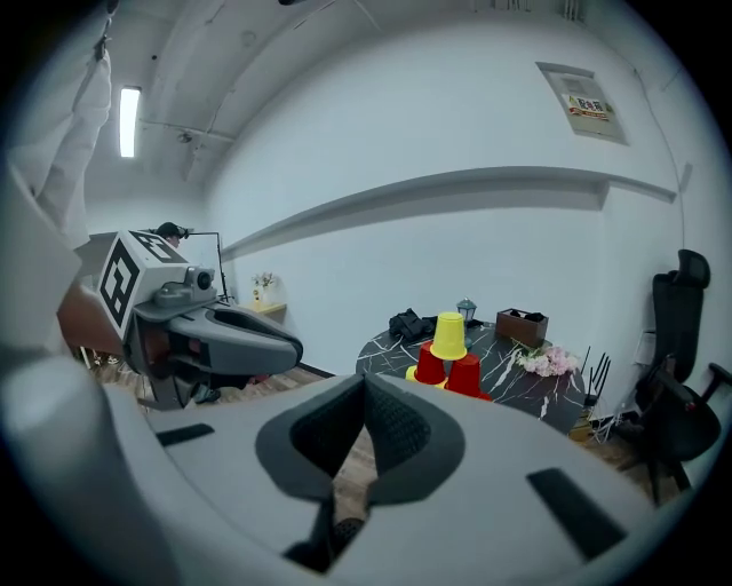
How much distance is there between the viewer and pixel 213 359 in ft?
0.263

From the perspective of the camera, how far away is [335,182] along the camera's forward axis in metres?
0.996

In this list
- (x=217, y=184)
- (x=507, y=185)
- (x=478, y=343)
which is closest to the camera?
(x=478, y=343)

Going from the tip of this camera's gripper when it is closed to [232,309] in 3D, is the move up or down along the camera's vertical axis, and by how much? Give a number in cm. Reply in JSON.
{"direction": "up", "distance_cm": 3.3}

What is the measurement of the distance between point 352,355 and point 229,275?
2.545m

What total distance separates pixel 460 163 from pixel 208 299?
1.001 meters

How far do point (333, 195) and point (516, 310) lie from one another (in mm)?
1233

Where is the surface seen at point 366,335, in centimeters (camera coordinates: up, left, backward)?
(-33.2, -1.1, -126.1)

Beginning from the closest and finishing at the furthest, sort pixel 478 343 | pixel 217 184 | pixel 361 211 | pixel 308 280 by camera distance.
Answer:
pixel 478 343
pixel 361 211
pixel 308 280
pixel 217 184

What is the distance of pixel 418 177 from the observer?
763mm

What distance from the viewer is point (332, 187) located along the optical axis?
3.329 ft

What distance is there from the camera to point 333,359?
1487 millimetres

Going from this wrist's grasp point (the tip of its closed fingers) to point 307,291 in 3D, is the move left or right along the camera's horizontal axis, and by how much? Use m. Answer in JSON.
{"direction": "left", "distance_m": 0.513}

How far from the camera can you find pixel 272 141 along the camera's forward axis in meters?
1.256

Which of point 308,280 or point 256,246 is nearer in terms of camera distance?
point 308,280

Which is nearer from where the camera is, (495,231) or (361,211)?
(495,231)

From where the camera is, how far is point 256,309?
59.46 inches

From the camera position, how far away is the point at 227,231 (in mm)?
1946

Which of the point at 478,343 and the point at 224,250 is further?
the point at 224,250

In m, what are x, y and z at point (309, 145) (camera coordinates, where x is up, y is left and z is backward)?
(1.118, 0.427, -1.055)

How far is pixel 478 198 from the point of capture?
2.507ft

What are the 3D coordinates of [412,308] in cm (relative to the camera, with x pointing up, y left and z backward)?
(-10.7, -29.7, -105.7)

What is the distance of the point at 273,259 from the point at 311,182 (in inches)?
37.12

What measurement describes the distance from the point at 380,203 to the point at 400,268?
1.466 ft

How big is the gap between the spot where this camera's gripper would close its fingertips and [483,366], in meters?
0.565

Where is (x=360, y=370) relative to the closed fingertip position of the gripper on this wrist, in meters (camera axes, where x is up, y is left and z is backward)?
(-0.206, 0.007, -0.430)

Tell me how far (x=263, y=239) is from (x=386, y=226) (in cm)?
146.9
